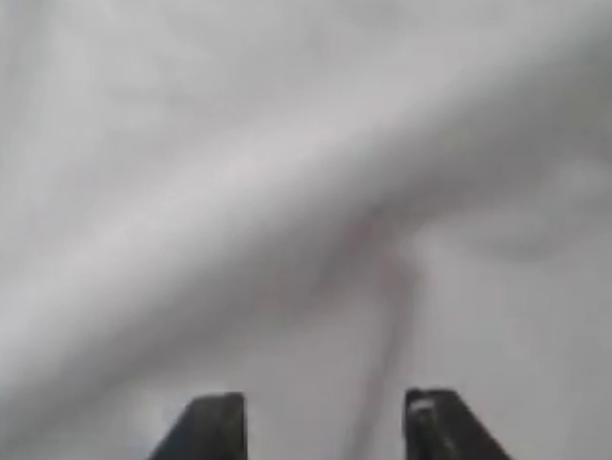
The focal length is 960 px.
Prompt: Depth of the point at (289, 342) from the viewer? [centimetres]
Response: Approximately 19.4cm.

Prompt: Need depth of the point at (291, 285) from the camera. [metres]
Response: Approximately 0.194m.

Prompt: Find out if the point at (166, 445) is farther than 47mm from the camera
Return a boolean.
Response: True

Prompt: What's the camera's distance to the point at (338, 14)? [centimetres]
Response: Approximately 20.5cm.

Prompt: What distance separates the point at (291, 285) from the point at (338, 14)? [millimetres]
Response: Approximately 59mm.

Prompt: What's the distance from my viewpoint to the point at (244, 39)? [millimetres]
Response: Approximately 198mm.

